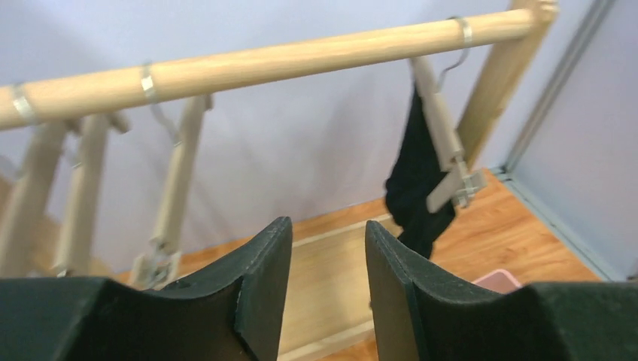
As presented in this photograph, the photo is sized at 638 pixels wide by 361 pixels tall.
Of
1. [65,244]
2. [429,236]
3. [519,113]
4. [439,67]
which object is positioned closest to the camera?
[65,244]

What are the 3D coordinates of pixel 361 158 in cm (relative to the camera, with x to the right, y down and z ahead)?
(8.7, -6.0, 76.8)

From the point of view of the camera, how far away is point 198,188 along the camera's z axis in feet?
2.16

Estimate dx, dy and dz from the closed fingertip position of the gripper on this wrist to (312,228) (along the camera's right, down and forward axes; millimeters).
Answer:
(-30, 95, 684)

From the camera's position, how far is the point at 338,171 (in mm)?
771

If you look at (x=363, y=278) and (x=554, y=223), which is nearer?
(x=363, y=278)

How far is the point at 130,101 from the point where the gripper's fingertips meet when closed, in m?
0.18

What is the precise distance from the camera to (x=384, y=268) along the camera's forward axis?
97 mm

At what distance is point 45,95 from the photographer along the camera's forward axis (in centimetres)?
21.5

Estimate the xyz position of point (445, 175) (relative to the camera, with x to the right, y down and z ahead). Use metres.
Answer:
(0.125, -0.009, 0.334)

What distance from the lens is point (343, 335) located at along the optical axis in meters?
0.60

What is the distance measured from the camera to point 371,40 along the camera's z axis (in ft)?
0.91

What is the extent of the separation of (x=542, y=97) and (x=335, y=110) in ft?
1.93

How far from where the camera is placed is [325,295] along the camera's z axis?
2.306 feet

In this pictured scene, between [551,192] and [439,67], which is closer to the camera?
[439,67]

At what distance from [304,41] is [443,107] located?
0.553 feet

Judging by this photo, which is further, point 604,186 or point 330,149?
point 604,186

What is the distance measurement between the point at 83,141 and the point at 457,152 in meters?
0.34

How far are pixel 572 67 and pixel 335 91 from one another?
60.1 cm

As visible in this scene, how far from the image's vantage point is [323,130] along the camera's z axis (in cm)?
66.9

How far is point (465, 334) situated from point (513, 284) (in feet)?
2.34

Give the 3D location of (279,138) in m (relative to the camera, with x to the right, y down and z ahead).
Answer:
(-0.089, -0.090, 0.642)

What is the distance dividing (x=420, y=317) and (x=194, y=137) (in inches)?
11.56

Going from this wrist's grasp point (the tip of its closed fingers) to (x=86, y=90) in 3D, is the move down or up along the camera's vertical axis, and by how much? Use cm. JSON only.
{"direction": "up", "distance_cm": 8.3}

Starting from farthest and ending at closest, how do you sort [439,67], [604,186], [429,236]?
[604,186]
[439,67]
[429,236]

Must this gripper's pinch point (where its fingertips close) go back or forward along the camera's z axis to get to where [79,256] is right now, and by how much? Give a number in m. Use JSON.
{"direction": "forward", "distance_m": 0.080}

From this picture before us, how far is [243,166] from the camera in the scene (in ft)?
2.17
